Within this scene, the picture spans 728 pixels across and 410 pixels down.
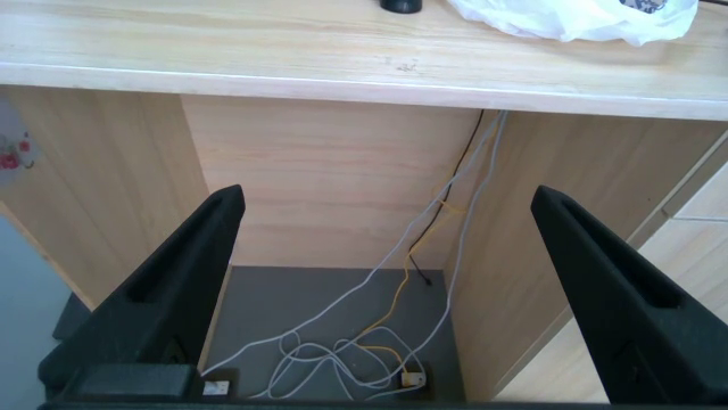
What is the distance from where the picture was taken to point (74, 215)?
551mm

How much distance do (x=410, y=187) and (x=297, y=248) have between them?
17.63 inches

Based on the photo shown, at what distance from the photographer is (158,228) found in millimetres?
785

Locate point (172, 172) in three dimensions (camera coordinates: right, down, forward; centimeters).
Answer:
(-43.5, -8.7, 85.3)

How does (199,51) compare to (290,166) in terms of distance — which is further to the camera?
(290,166)

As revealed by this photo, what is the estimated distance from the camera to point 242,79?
10.73 inches

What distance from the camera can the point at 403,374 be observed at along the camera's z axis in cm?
113.8

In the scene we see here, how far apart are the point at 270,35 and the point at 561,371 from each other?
32.96 inches

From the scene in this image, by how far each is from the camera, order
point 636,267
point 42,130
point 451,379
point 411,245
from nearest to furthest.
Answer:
point 636,267 < point 42,130 < point 451,379 < point 411,245

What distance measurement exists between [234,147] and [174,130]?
15.1cm

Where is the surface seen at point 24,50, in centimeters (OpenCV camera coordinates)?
(-25.3, -11.9, 28.3)

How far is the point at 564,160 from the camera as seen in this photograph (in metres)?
0.665

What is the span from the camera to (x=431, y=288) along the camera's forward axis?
1.324 m

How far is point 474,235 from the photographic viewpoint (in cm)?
106.7

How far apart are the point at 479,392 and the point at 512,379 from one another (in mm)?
213

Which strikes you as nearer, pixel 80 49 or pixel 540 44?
pixel 80 49

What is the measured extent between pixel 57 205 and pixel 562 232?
0.633 m

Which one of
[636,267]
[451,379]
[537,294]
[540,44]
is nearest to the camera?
[636,267]

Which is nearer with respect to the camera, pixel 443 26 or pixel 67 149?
pixel 443 26

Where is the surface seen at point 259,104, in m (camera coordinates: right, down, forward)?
(-0.248, -0.250, 0.890)

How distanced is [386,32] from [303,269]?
1082 millimetres

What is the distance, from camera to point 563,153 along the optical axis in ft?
2.196

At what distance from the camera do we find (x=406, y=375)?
1137 millimetres
